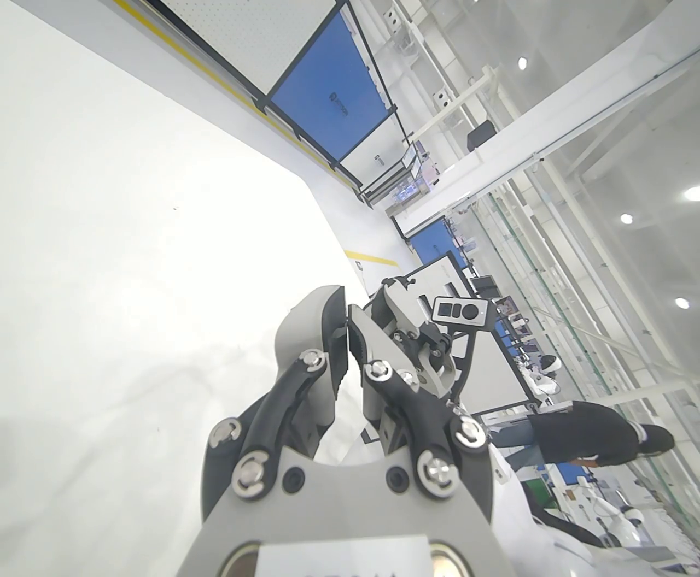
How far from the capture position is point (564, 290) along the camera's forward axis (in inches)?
150.78

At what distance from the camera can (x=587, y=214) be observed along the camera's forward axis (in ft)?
10.563

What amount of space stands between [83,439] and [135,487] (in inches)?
1.78

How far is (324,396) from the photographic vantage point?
3.74 inches

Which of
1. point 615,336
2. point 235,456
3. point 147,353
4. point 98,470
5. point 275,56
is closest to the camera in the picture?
point 235,456

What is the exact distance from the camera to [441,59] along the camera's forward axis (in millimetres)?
3501

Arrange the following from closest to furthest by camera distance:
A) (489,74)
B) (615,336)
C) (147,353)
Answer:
(147,353)
(489,74)
(615,336)

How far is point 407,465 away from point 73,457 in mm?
203

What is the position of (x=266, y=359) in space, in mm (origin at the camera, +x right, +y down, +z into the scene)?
(-92, 66, 299)

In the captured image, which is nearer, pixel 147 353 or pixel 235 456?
pixel 235 456

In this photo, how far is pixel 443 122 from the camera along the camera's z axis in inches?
139.72

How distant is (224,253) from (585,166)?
4359 millimetres

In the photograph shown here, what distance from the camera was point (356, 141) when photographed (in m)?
2.687

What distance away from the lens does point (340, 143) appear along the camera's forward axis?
2643mm

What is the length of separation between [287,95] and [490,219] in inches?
133.27

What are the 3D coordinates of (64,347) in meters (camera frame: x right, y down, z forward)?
(-0.188, 0.029, 0.162)

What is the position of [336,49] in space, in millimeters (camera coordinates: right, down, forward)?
(-58, -1880, 1806)

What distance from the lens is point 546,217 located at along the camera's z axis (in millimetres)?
3605

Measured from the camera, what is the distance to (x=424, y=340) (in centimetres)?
21.8

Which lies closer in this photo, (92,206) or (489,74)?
(92,206)

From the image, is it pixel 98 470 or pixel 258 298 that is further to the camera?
pixel 258 298

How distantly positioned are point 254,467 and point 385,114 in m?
3.129

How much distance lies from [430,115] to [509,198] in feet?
5.563
